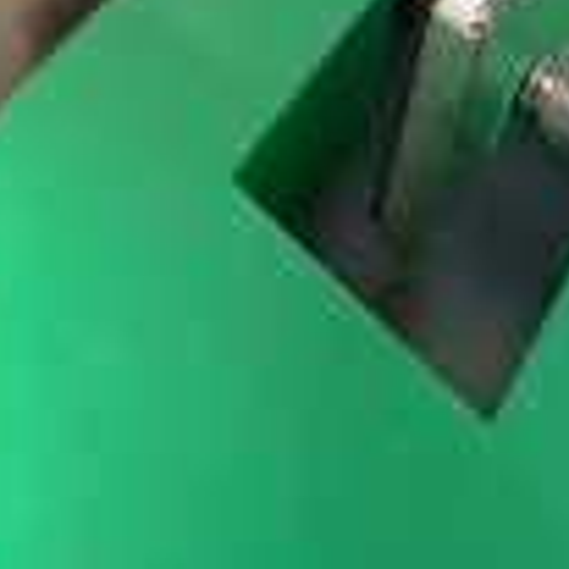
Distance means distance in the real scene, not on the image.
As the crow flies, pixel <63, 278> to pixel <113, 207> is 0.010 metres.
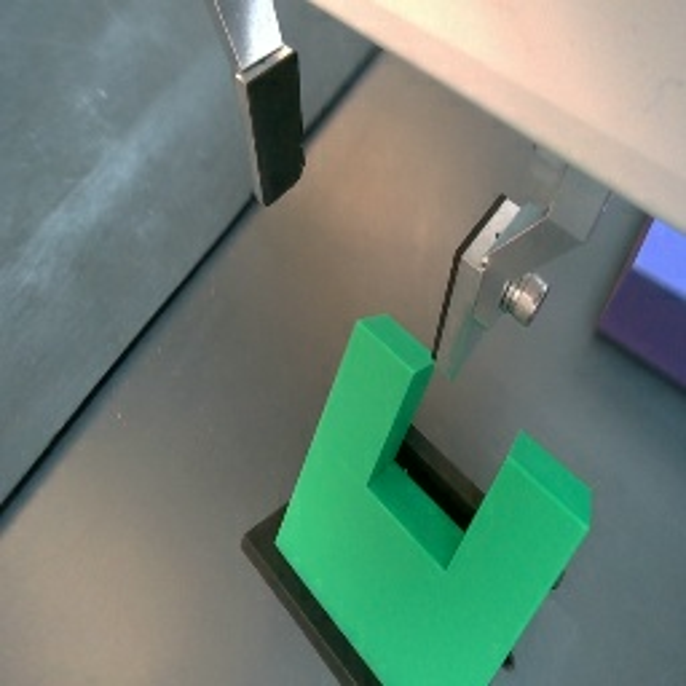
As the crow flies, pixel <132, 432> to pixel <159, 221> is 0.113 metres.
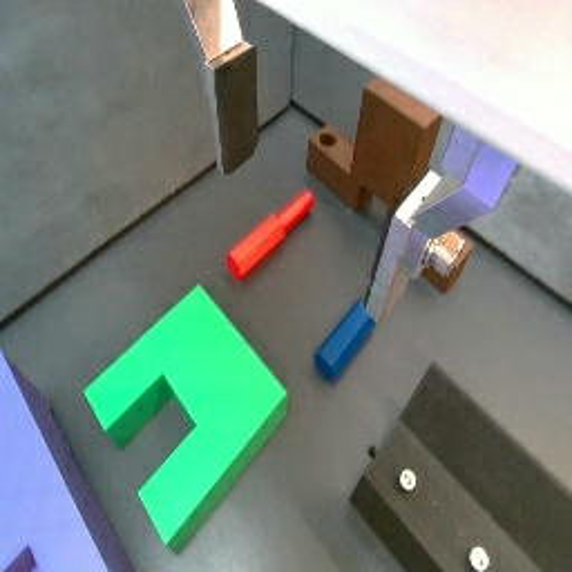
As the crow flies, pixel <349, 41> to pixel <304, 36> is 0.414 metres.
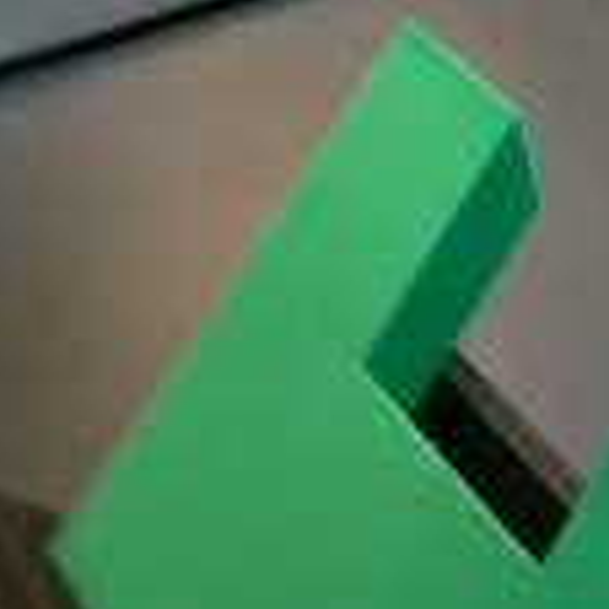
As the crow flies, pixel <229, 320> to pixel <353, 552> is 0.041 metres.
